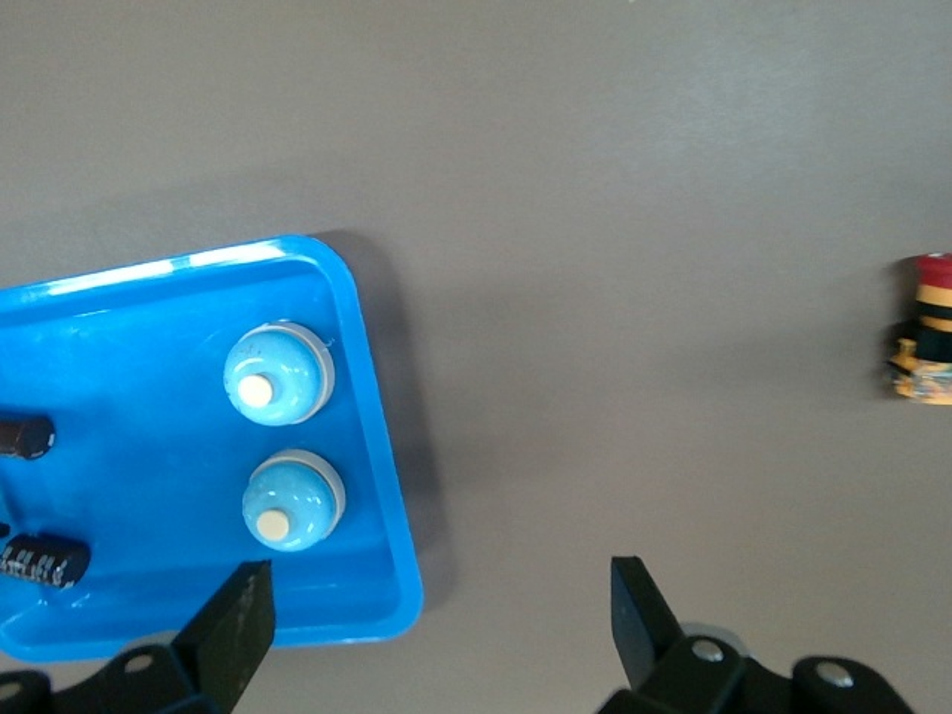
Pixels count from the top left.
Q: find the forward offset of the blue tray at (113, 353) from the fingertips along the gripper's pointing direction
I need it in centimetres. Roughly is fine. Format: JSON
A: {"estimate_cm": 22}
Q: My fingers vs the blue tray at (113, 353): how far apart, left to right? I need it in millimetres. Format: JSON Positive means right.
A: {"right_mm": -228}
